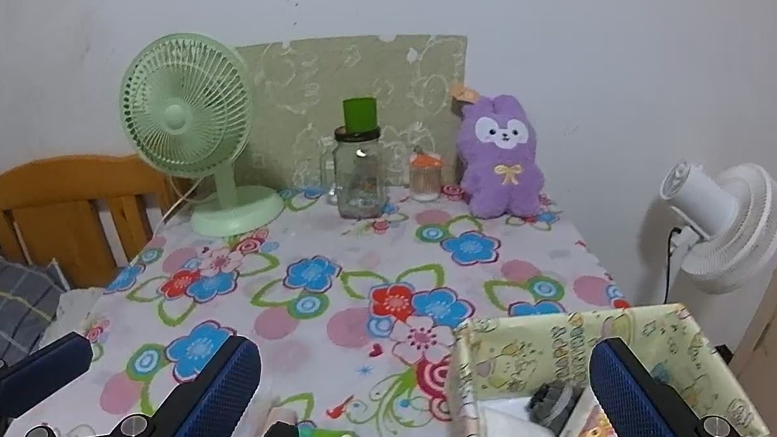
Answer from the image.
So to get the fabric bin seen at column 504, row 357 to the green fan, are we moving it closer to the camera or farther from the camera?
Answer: farther
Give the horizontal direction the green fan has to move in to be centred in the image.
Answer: right
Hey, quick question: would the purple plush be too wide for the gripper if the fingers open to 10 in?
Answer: No.
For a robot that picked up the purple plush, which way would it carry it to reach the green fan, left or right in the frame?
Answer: left
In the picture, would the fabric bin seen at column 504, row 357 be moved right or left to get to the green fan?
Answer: left
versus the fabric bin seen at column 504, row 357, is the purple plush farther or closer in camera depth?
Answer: farther
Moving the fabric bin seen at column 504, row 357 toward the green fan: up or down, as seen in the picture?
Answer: up
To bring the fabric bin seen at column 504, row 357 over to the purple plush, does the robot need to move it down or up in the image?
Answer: up
